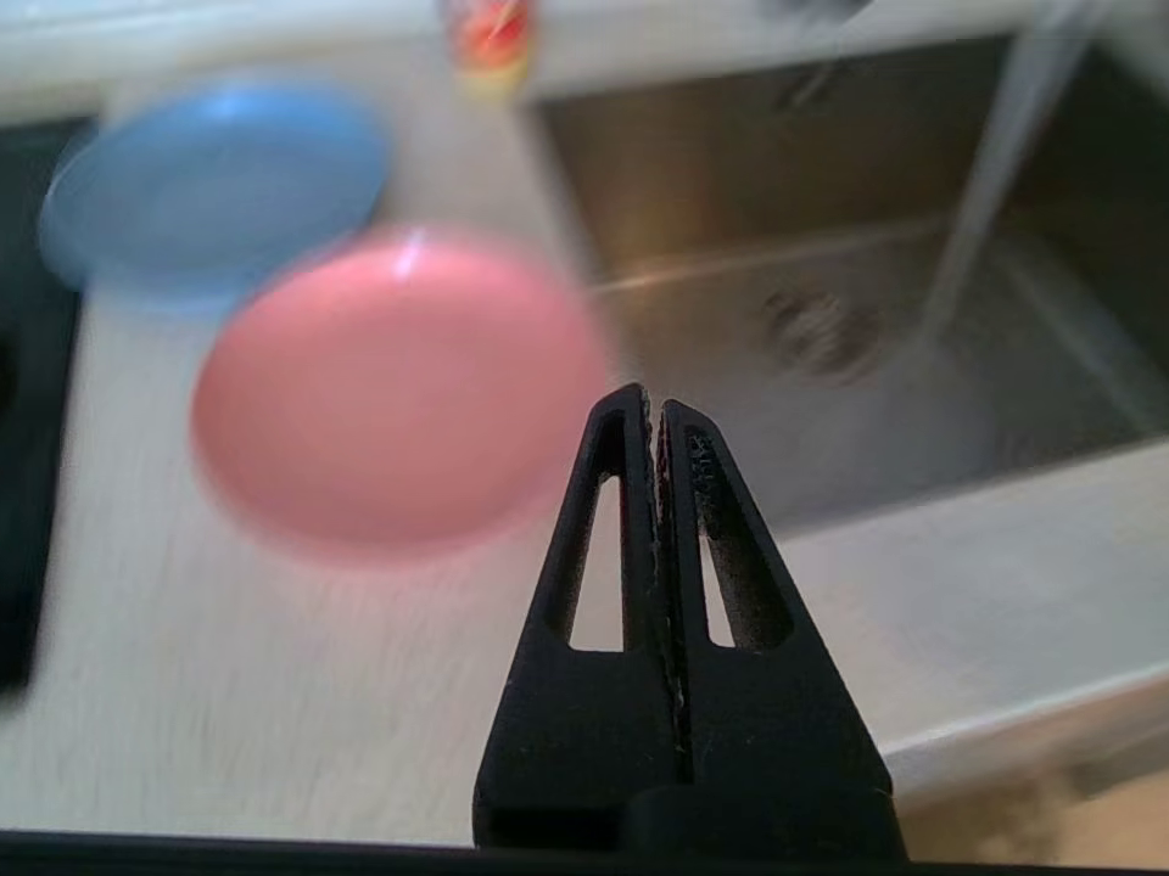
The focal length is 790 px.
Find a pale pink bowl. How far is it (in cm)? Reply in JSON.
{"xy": [406, 375], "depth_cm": 43.2}
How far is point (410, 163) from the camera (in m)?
0.539
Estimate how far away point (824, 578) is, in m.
0.354
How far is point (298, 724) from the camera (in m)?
0.325
